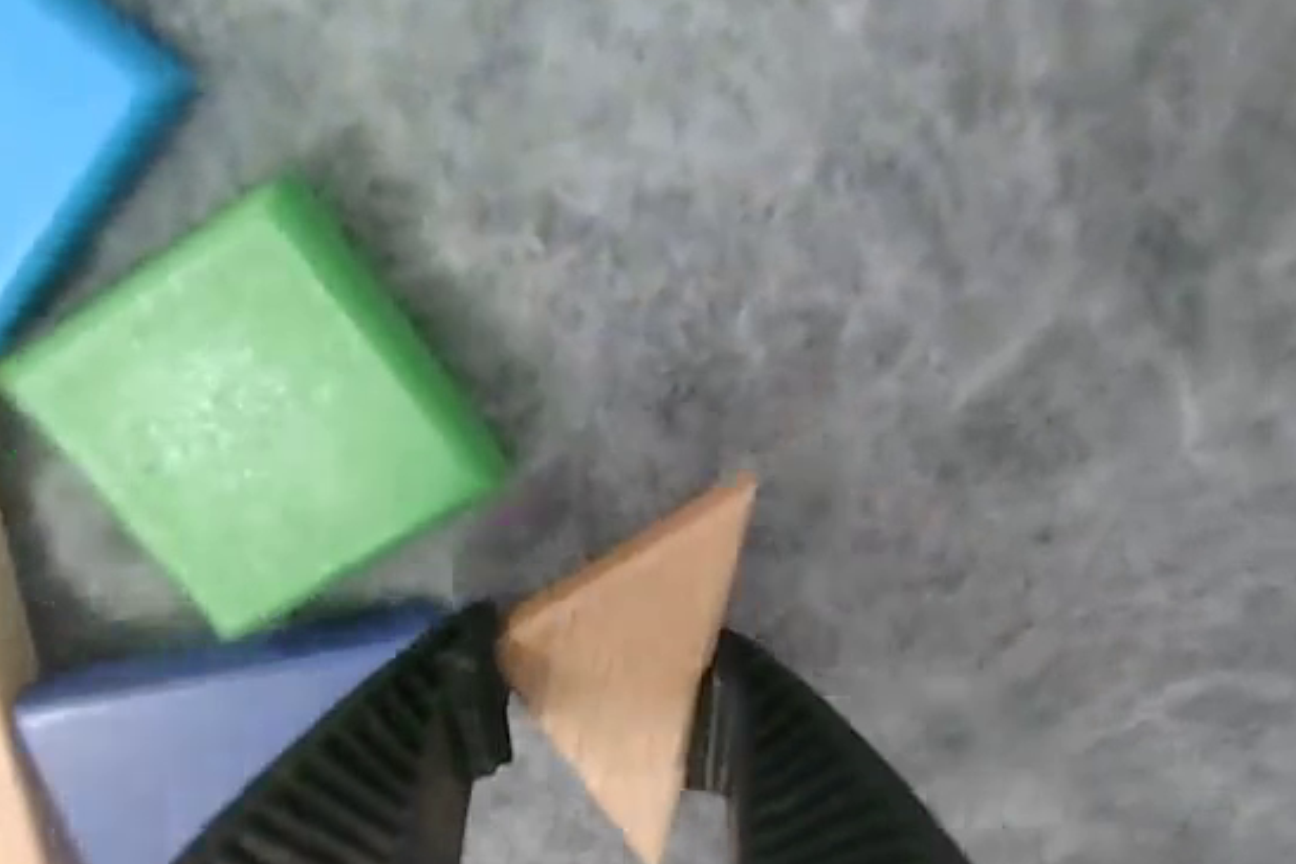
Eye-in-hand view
<question>In the robot's view, is the green square narrower than 50 mm?</question>
<answer>Yes</answer>
<question>From the light blue triangle at column 31, row 98, in which camera directions and by how much does the green square at column 252, row 403 lie? Left/right, up/down, forward/back please.</question>
<answer>Right 16 mm / down 27 mm / forward 10 mm</answer>
